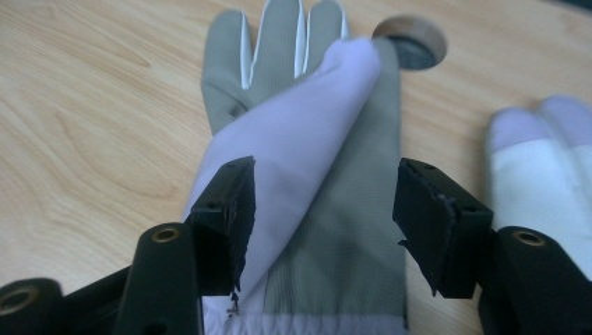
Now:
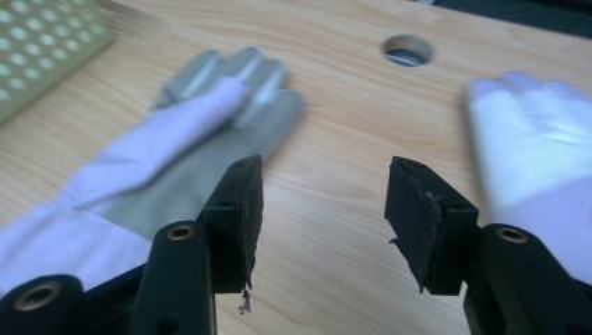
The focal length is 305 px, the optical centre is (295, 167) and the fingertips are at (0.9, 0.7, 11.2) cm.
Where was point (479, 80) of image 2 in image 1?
[507, 110]
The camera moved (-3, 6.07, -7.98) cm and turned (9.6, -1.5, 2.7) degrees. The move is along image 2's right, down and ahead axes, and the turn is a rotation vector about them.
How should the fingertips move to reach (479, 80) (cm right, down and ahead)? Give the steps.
Match in image 1: (507, 110)
Lens distortion: small
With the camera's turn undone = (507, 110) rotated by (-9.6, 1.5, -2.7) degrees = (513, 151)
Shift in y = 151 − 80 = 71 px
Pixels from centre = 151 − 167 = -16 px
Depth = (focal length × move down − pixels from centre × move ahead) ÷ shift = (305 × 6.07 − (-16) × (-7.98)) ÷ 71 = (1851.35 − 127.68) ÷ 71 = 1723.67 ÷ 71 = 24.3 cm
Right of the camera ≈ 14.9 cm
Down from the camera ≈ -7.0 cm
Offset = (right, down, depth) − fingertips = (14.9, -7.0, 24.3) − (0.9, 0.7, 11.2) = (14.0, -7.7, 13.1) cm
Between the fingers? no
